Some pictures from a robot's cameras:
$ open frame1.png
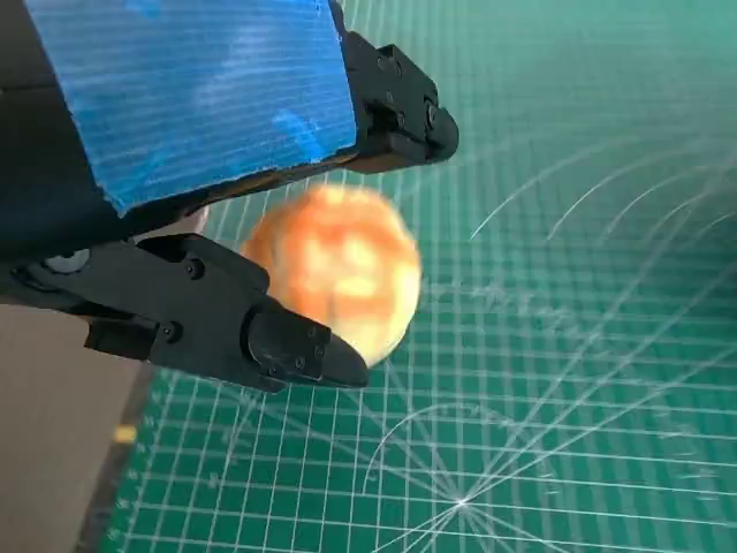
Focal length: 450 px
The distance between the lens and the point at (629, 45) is 29 centimetres.
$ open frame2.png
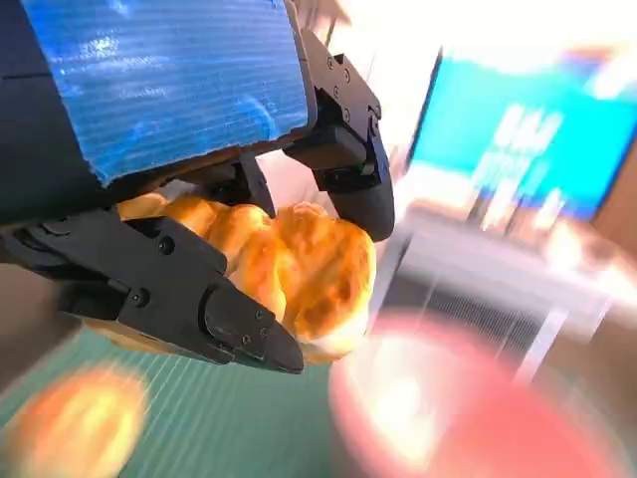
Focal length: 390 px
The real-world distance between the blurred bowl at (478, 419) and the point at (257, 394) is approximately 19 centimetres.
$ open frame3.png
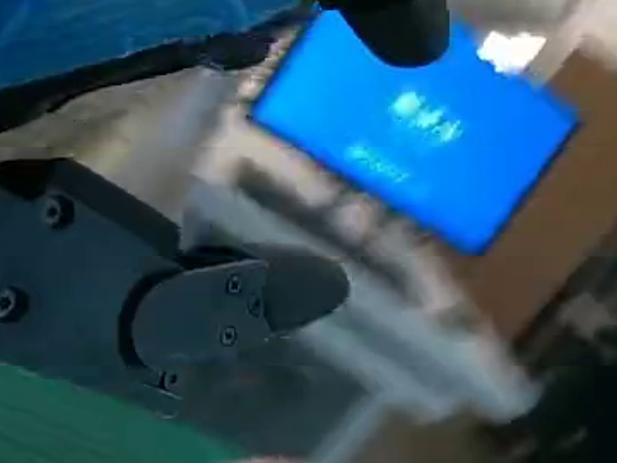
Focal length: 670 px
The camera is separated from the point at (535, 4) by 384 centimetres.
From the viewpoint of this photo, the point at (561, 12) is 376 centimetres away.
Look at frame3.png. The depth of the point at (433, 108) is 131 centimetres.
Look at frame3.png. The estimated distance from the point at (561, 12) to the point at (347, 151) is 303 centimetres.
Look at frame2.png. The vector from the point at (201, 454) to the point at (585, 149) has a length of 127 centimetres.
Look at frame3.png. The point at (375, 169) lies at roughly 132 centimetres from the camera.
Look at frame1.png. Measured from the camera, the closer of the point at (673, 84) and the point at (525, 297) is the point at (525, 297).
